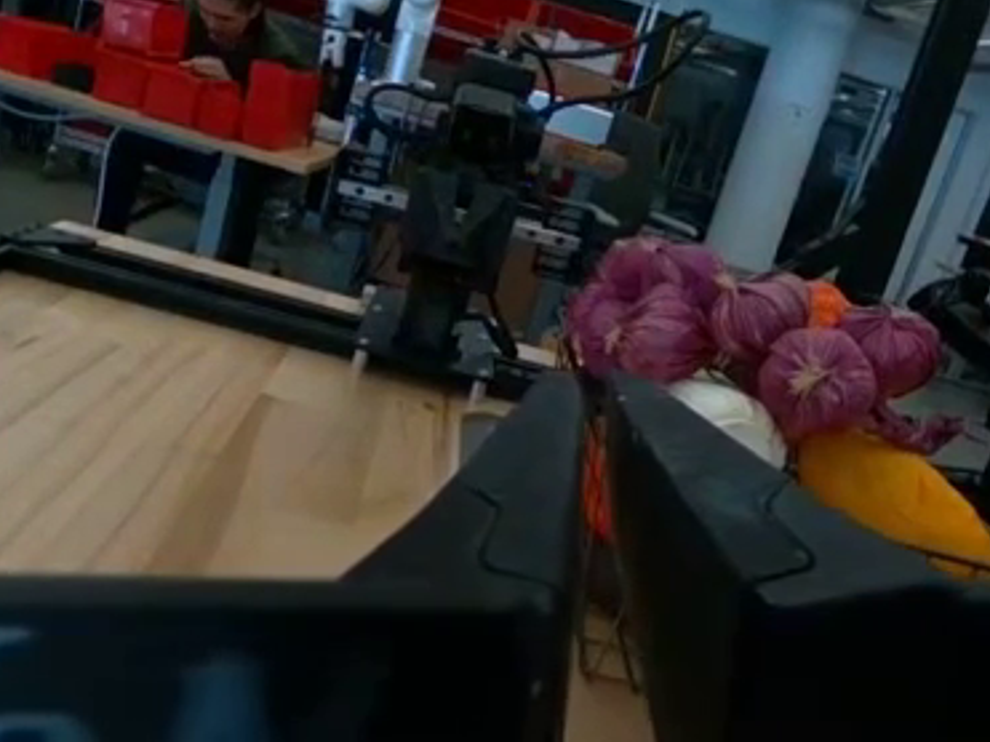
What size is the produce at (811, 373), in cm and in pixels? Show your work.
Real span ~ 4.8 cm
Endpoints: (790, 331), (839, 429)
Span in pixels = sqrt((839 - 790)**2 + (429 - 331)**2) = 110 px
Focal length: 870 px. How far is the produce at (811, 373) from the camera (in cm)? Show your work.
Distance = focal length * real span / span in pixels = 870 * 4.8 / 110 = 38.0 cm
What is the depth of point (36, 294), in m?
0.695
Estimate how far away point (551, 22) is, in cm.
430.4
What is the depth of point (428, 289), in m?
0.769
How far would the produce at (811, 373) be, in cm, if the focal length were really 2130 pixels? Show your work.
Distance = focal length * real span / span in pixels = 2130 * 4.8 / 110 = 92.9 cm
